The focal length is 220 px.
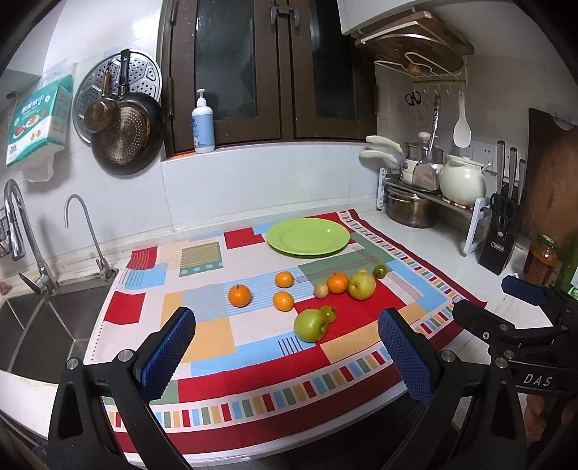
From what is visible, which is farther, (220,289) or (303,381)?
(220,289)

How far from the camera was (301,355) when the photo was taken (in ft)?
0.934

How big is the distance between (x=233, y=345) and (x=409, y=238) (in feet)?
1.840

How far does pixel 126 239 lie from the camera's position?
548mm

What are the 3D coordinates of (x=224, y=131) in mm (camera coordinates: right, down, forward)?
(-188, -343, 588)

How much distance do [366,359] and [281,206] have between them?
0.523 metres

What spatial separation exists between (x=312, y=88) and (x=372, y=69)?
30.9 cm

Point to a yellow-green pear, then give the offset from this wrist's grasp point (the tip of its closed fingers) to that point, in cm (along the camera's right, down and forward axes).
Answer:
(361,285), offset (12.8, 3.4, 23.0)

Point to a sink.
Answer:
[36, 325]

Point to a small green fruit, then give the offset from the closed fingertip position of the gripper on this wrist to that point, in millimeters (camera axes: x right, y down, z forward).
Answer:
(328, 312), offset (66, 70, 199)

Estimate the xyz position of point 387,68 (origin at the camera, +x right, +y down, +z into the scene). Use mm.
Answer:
(384, -668, 574)

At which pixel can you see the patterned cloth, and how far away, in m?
(253, 376), 0.256 m

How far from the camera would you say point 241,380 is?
250 mm

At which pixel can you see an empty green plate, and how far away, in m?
(307,236), 0.606 m

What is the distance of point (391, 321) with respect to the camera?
0.310ft

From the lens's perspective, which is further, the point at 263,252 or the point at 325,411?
the point at 263,252

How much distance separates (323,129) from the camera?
68.6 centimetres

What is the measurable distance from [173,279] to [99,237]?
346 millimetres

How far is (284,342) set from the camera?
1.013ft

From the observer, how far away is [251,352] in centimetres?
29.2

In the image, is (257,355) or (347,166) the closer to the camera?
(257,355)

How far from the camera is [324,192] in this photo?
2.366ft

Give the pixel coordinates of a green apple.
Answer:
[311, 323]
